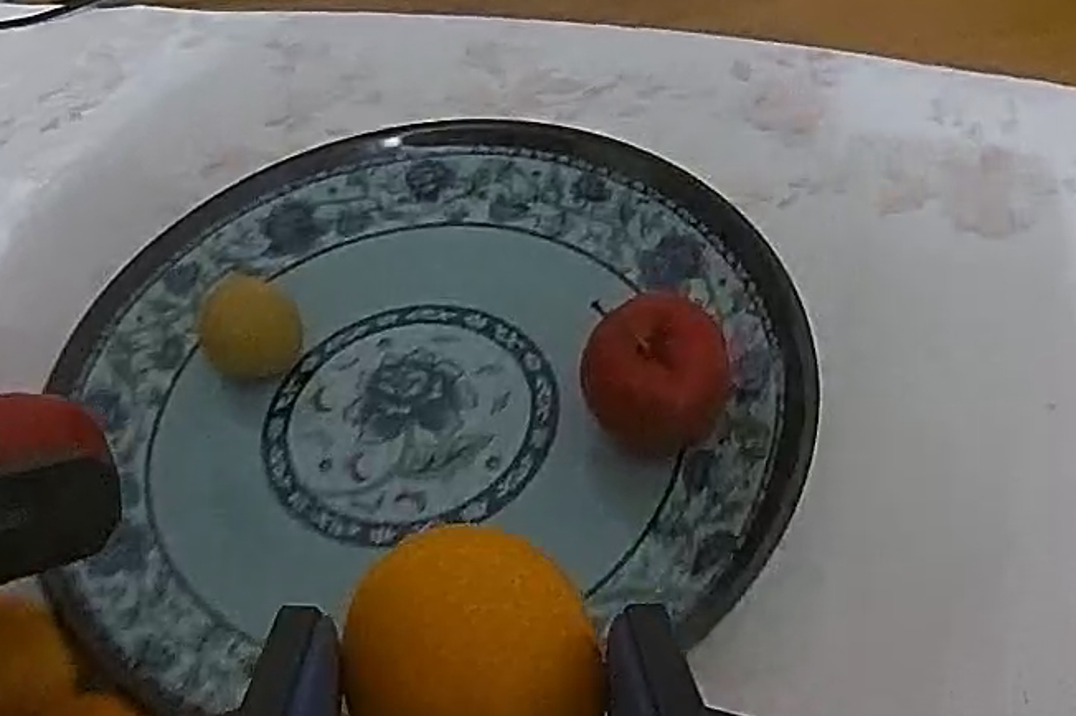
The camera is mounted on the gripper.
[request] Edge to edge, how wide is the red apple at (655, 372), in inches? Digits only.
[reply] 1.1
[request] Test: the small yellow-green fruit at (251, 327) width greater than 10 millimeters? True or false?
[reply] True.
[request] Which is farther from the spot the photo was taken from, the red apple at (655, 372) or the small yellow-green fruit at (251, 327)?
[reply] small yellow-green fruit
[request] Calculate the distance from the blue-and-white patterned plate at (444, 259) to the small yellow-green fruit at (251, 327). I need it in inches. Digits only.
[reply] 2.1
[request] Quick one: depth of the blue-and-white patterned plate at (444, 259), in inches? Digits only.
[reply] 10.2
